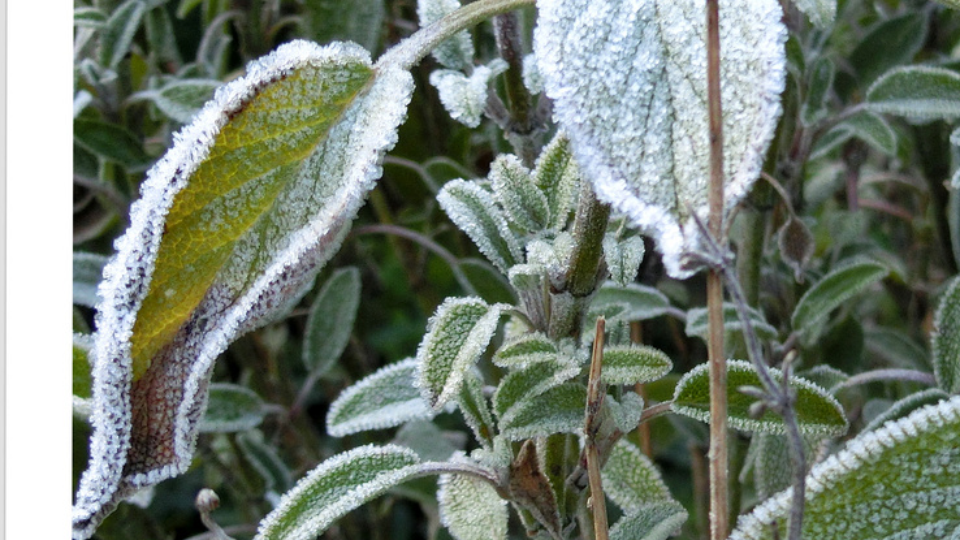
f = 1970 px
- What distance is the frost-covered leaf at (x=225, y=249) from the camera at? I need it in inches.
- 9.6 in
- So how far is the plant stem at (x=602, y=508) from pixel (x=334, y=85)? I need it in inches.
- 2.6 in
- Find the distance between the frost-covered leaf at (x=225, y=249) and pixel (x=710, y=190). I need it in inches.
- 2.5 in
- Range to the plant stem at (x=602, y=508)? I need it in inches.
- 10.4 in
